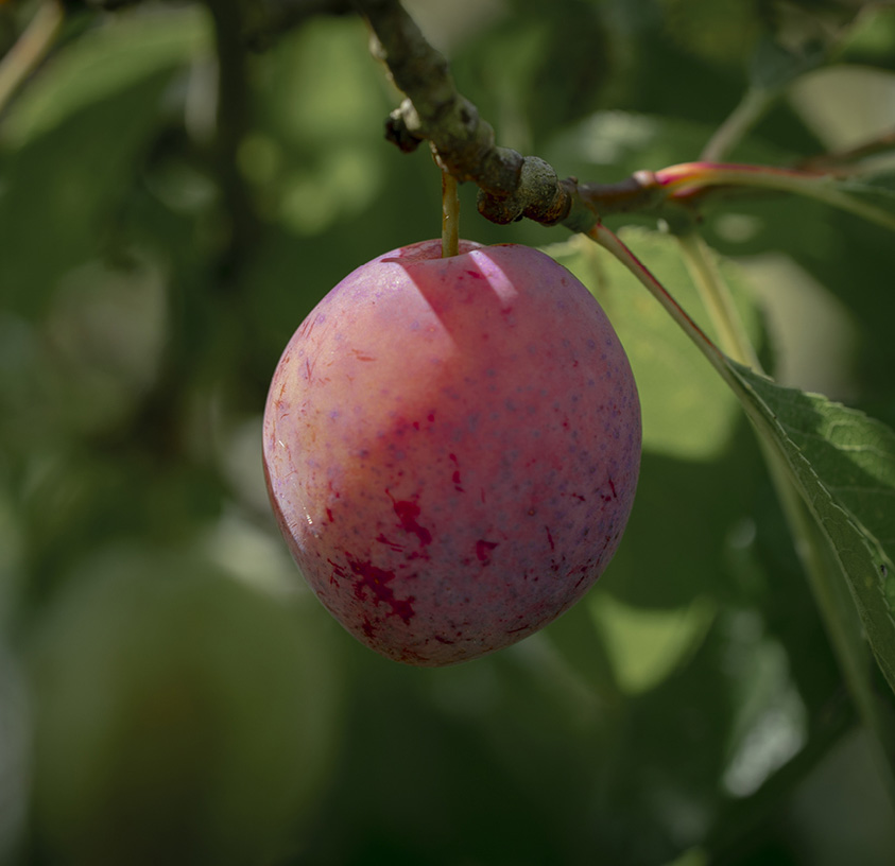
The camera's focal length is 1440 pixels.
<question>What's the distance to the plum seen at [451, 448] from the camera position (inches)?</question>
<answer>~6.0 inches</answer>
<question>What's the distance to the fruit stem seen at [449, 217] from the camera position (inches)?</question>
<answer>~6.4 inches</answer>
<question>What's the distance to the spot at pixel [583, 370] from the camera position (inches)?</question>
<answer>~6.2 inches</answer>
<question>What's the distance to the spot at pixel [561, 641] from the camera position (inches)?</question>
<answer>~9.3 inches</answer>
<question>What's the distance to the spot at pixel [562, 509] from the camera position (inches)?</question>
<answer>~6.1 inches</answer>
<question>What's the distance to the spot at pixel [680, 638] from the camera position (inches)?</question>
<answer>~9.3 inches</answer>
